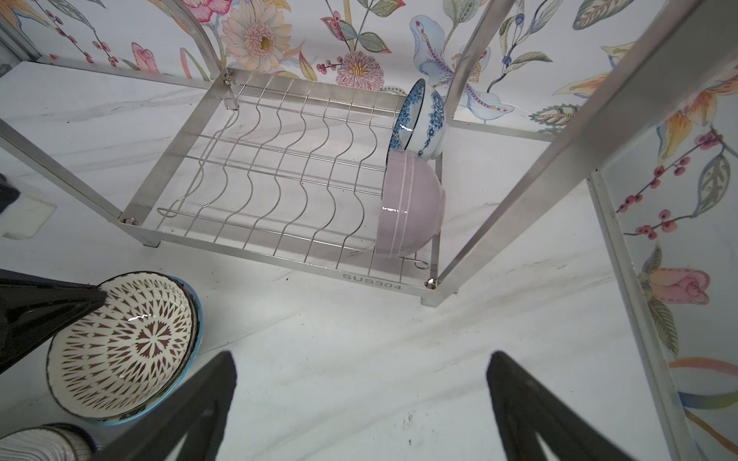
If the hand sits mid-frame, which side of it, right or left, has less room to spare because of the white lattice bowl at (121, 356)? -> left
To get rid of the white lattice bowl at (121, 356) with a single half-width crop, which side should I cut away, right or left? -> left
